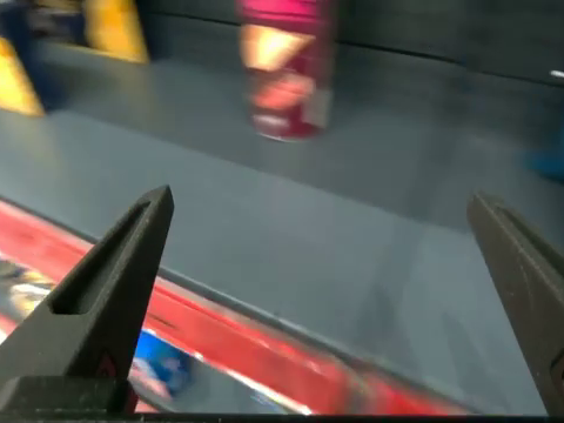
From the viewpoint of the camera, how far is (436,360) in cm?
21.3

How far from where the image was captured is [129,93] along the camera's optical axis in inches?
17.73

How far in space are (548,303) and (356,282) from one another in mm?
173

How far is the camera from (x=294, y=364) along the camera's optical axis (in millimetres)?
236

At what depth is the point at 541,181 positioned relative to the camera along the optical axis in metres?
0.316

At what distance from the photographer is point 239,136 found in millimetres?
381

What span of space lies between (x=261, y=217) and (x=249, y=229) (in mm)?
14

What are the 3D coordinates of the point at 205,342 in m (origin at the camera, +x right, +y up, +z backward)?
(-0.051, -0.088, -0.256)

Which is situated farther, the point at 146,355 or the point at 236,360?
the point at 146,355

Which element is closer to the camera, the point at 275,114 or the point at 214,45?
the point at 275,114

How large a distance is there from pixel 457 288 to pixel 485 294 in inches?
0.69

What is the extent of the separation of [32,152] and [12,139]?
1.49 inches

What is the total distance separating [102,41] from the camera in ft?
1.652

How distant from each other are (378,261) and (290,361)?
0.089 metres

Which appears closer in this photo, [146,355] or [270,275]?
[270,275]

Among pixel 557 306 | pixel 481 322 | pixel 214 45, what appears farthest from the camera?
pixel 214 45

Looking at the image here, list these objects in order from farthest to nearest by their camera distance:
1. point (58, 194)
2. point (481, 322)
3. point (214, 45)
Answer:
point (214, 45) → point (58, 194) → point (481, 322)

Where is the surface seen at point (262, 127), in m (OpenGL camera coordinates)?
(-0.018, 0.080, -0.367)

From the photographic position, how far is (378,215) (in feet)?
0.969

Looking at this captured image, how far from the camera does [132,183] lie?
0.335 metres

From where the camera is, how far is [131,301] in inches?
3.59

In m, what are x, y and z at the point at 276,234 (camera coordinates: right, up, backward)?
(-0.004, -0.017, -0.286)

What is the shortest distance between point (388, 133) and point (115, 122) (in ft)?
0.928
